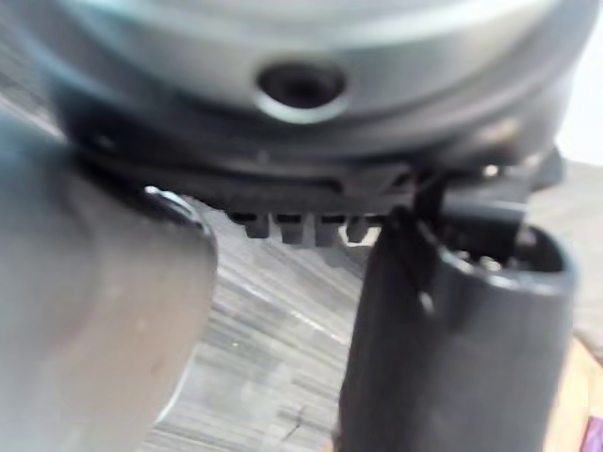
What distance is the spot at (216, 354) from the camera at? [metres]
0.634 m
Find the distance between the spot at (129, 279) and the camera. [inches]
2.8 in
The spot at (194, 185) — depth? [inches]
2.7 in
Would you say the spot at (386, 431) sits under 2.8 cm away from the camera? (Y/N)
N
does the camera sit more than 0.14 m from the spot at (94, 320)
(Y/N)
N
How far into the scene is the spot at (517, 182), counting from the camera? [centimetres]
5.3 cm
